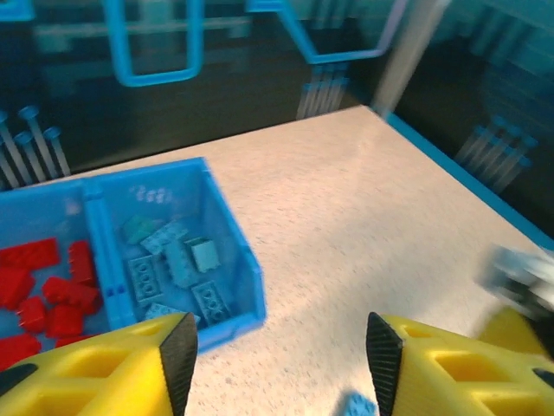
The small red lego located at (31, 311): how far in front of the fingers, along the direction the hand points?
213 millimeters

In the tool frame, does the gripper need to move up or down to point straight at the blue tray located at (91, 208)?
down

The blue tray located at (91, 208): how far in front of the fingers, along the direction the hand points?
283 millimeters

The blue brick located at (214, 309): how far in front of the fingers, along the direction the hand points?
265 millimeters

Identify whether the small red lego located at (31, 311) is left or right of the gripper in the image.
left

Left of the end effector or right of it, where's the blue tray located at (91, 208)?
left

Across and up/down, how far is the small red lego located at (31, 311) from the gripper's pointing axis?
left by 286 millimeters, down by 207 millimeters

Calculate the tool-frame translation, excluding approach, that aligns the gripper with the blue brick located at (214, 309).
left by 89 millimeters, down by 248 millimeters

